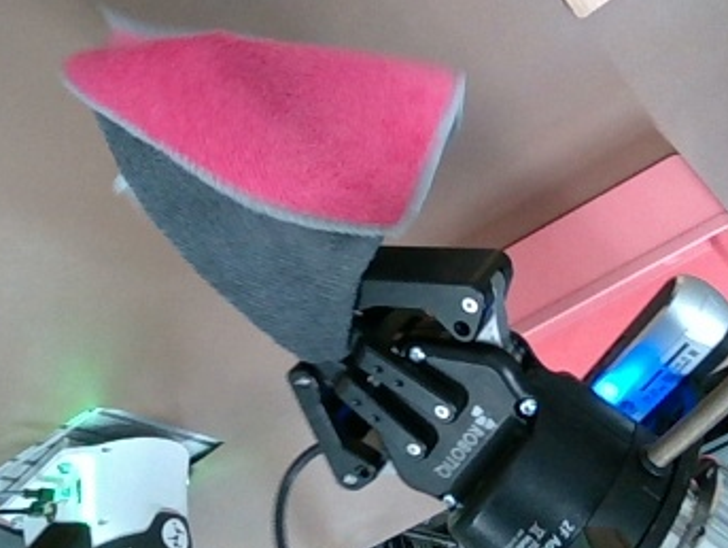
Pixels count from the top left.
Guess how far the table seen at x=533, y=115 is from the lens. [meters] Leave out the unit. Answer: 0.712
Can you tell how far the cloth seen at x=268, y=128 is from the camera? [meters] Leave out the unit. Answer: 0.337
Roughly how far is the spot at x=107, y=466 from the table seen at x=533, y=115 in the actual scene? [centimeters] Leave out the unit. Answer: 61.9
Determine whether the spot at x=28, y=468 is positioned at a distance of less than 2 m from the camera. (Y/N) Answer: Y.
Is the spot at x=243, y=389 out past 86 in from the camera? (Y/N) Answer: N.
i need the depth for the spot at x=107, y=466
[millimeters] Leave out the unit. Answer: 959
